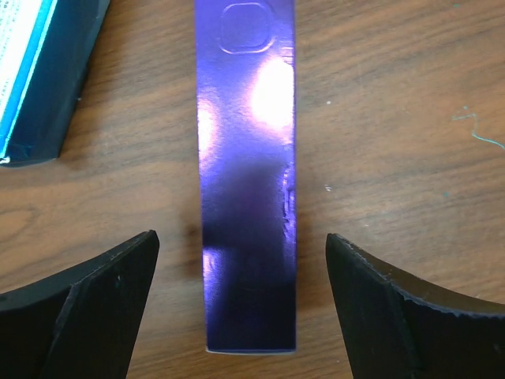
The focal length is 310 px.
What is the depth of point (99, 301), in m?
0.09
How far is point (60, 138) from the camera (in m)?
0.17
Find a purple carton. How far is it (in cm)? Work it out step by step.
Pixel: (245, 37)
Endpoints: (201, 177), (294, 176)
Apparent span = √((294 − 201)² + (177 − 176)²) = 93 px
Real span ≈ 3.7 cm
Depth = focal length × real span ÷ apparent span = 310 × 3.7 ÷ 93 = 12.3 cm
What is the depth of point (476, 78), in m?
0.16
